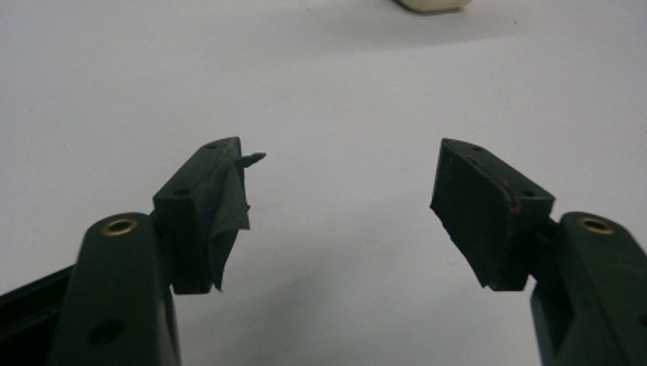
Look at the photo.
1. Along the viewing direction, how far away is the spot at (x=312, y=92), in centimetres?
About 20.3 cm
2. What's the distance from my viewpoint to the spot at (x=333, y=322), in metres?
About 0.117 m
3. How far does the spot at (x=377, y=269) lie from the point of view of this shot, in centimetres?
About 13.4 cm
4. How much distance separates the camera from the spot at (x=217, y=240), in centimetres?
About 8.5 cm
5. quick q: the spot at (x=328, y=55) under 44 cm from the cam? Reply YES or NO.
YES
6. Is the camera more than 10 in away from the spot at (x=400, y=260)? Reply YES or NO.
NO
